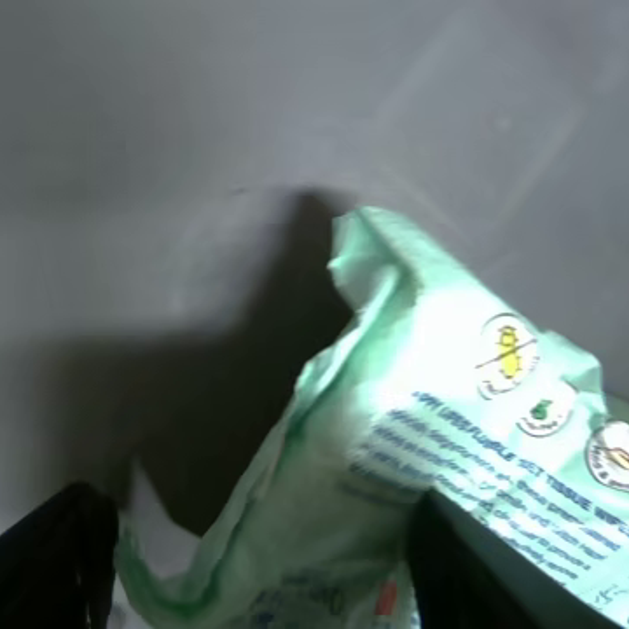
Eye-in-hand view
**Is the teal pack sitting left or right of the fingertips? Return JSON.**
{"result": "right"}

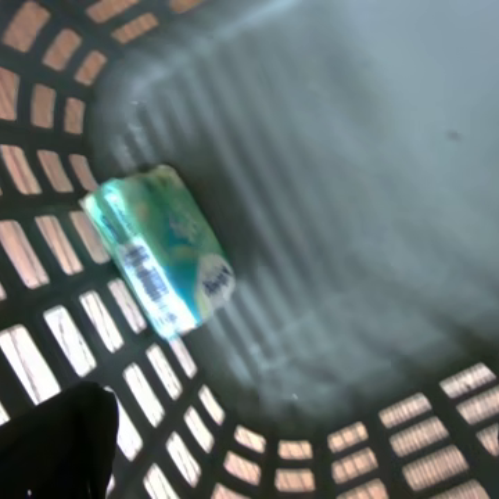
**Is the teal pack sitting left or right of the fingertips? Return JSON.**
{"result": "left"}

